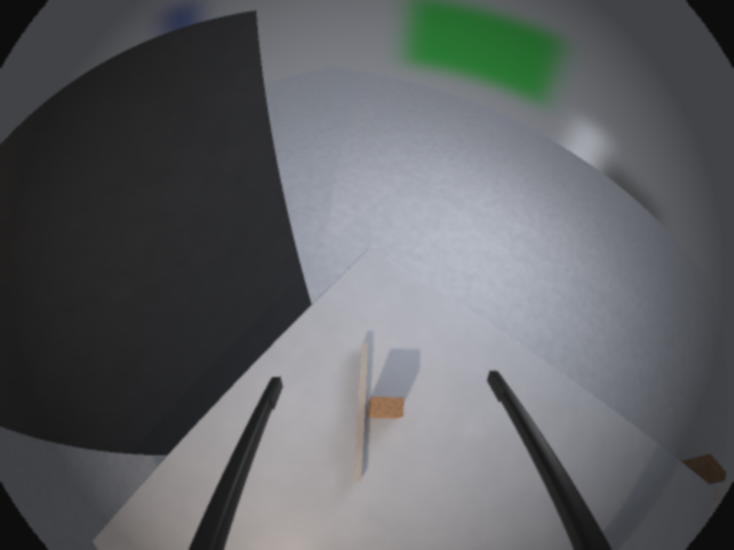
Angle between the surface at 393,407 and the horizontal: 0 deg
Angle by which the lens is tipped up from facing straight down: 34 deg
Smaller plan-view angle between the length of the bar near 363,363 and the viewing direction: 1 deg
